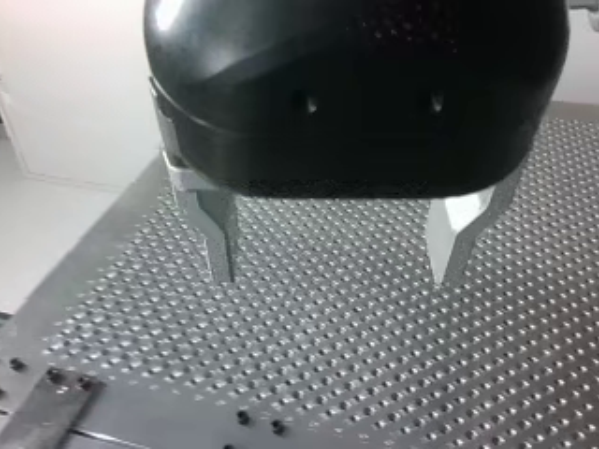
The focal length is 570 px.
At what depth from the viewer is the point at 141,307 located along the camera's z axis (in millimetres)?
558

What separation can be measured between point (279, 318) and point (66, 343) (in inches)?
7.82

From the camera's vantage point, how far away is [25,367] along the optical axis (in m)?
0.498

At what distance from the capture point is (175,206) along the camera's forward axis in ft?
2.282

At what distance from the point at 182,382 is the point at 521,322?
317 millimetres

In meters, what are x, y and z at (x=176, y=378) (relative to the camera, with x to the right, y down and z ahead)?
(-0.106, 0.134, 0.489)

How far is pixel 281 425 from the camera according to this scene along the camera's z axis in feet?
1.473

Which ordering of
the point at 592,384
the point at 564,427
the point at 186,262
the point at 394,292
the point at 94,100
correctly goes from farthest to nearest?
the point at 94,100 → the point at 186,262 → the point at 394,292 → the point at 592,384 → the point at 564,427

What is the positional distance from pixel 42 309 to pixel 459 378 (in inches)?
15.74

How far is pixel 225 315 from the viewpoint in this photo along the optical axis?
55.0cm

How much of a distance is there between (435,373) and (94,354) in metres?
0.304

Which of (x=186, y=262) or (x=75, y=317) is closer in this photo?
(x=75, y=317)

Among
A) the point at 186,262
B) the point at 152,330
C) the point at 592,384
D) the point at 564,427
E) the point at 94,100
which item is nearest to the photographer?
the point at 564,427

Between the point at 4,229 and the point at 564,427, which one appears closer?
the point at 564,427

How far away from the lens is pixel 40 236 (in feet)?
5.840

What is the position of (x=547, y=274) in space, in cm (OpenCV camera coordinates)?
(25.6, 5.1, 59.1)

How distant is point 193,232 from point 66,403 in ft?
0.800

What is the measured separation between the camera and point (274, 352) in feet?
1.673

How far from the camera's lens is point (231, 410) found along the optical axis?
0.462 metres

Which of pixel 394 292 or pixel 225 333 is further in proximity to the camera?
pixel 394 292

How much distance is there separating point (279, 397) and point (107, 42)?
56.45 inches

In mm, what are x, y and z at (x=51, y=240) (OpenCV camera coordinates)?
(-773, 50, 1769)

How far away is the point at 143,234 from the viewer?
651mm
